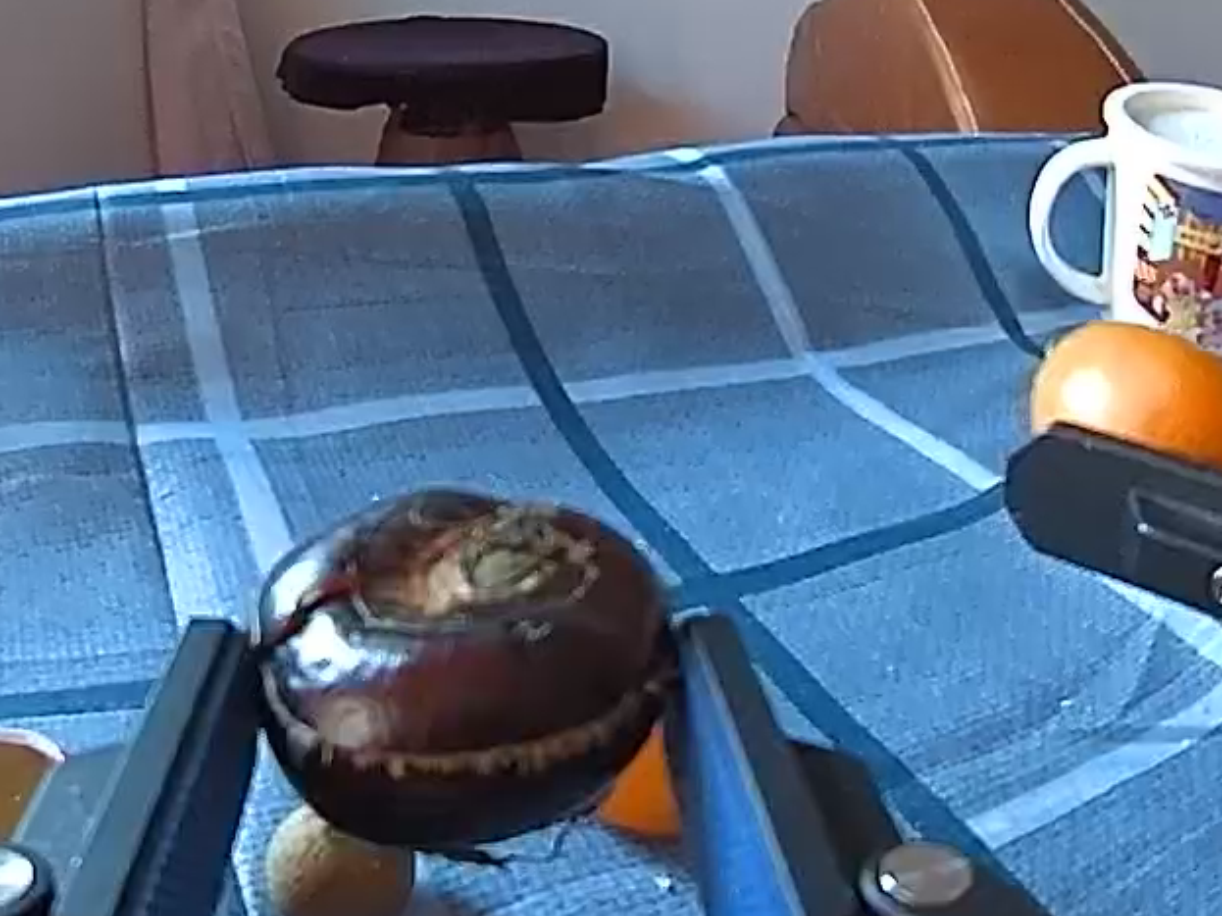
1. Does the small brown fruit at [340, 877] fail to be nearer the camera than the dark brown round fruit at [467, 671]?
Yes.
2. Were the orange at [1154, 401] and the dark brown round fruit at [467, 671] swapped, would the camera then see the orange at [1154, 401] to the right or left of the dark brown round fruit at [467, 671]?
Left.
3. Would sliding the orange at [1154, 401] a little rightward in the image bring it nearer to the small brown fruit at [340, 877]?
No.
4. Which way should the small brown fruit at [340, 877] slide to get closer to the centre of the photo, right or left?
Right.
5. Suppose the picture is drawn on a screen starting at its bottom row. Which shows up first, the orange at [1154, 401] or the dark brown round fruit at [467, 671]?
The dark brown round fruit.
6. Comparing closeness to the camera, which of these claims is accurate: the small brown fruit at [340, 877] is nearer or the dark brown round fruit at [467, 671] is nearer?
The dark brown round fruit is nearer.
